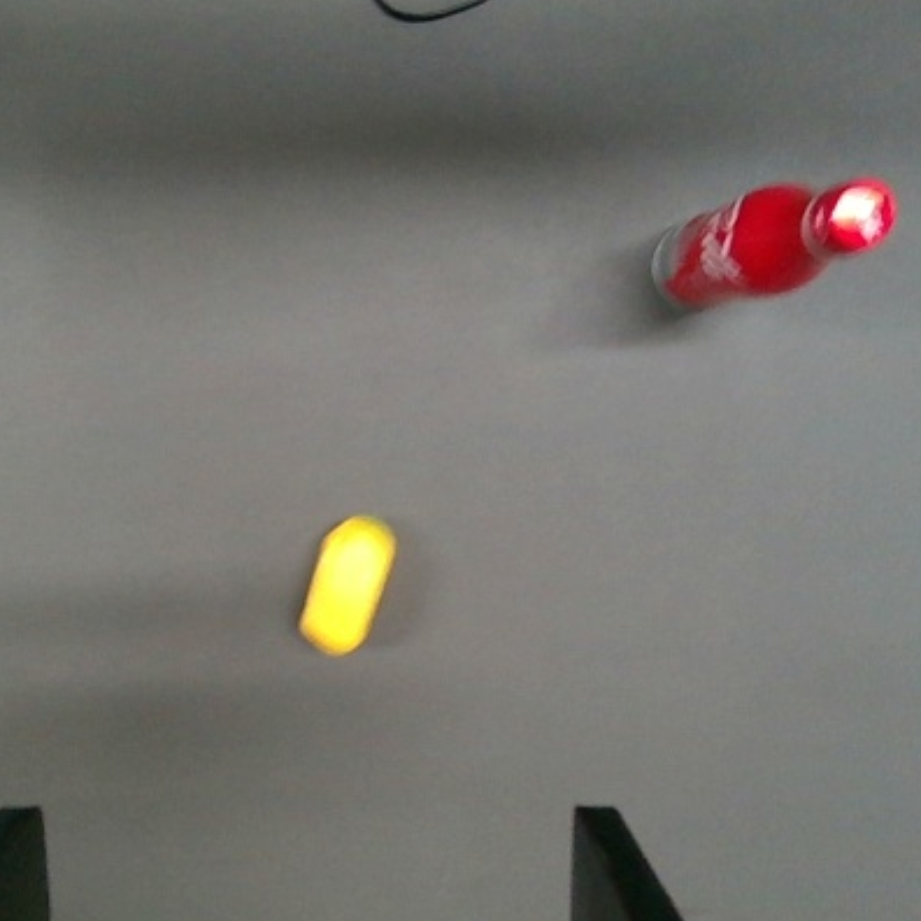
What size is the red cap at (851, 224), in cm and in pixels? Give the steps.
Physical size ≈ 2.6 cm
Opposite edges: (851, 182), (851, 252)
Apparent size = 252 - 182 = 70 px
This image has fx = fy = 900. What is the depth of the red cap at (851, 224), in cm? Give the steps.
Distance = focal length · physical size / apparent size = 900 · 2.6 / 70 = 33.4 cm
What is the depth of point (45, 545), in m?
0.546
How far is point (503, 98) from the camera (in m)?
0.504
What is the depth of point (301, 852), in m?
0.583
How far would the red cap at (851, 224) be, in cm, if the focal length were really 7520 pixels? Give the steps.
Distance = focal length · physical size / apparent size = 7520 · 2.6 / 70 = 279.3 cm
